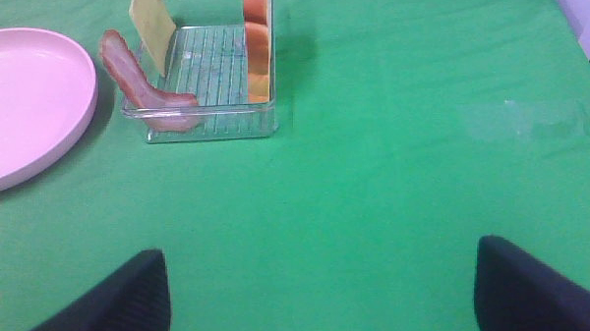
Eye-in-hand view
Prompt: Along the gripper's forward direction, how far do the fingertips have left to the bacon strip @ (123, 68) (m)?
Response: 0.325 meters

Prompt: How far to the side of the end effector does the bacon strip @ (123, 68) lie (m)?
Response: left 0.158 meters

